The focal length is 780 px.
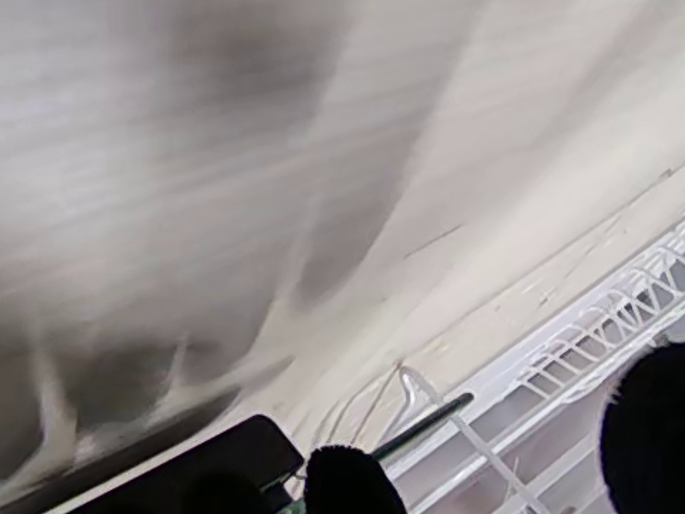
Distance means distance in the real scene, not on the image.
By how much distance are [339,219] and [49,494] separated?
98mm

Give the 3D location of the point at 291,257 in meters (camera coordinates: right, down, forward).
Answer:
(-0.011, 0.000, 0.163)

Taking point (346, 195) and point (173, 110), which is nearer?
point (173, 110)

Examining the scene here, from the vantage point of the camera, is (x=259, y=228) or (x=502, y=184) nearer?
(x=259, y=228)

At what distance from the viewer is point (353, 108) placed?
13.1 centimetres

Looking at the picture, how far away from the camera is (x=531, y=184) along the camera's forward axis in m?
0.24

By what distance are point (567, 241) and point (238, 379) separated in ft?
0.72

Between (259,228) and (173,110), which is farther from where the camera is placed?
(259,228)

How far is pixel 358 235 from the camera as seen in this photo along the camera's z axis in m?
0.18

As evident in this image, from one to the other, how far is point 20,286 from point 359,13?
0.199ft

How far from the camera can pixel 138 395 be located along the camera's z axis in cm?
17.1

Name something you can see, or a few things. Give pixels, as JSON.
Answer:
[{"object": "handle", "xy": [234, 446]}]

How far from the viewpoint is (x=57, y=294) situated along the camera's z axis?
11.5cm

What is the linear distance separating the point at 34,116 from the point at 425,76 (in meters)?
0.07

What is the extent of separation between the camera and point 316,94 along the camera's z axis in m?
0.12

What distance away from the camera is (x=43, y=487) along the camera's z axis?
0.18 metres

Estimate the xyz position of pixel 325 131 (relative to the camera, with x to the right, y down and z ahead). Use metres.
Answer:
(-0.003, -0.021, 0.130)

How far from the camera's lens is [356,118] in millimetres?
134
